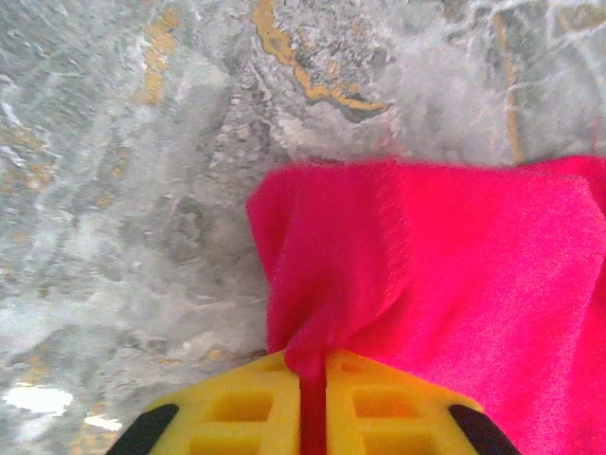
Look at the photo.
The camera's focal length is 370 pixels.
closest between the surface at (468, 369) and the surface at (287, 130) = the surface at (287, 130)
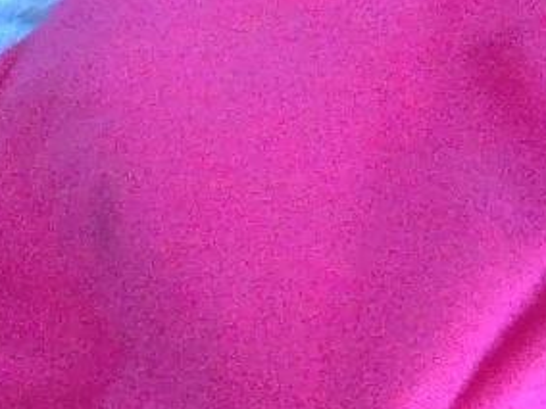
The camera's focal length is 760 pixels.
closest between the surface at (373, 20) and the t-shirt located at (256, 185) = the t-shirt located at (256, 185)
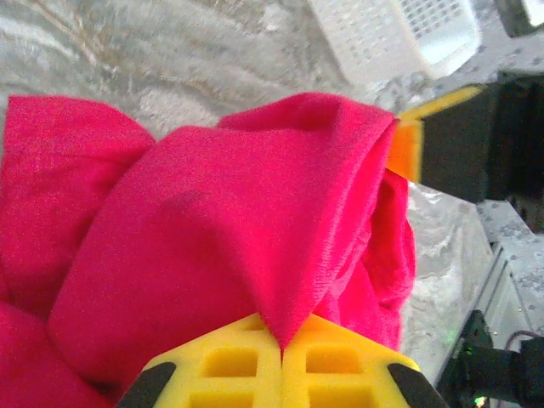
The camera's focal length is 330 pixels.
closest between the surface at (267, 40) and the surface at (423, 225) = the surface at (267, 40)
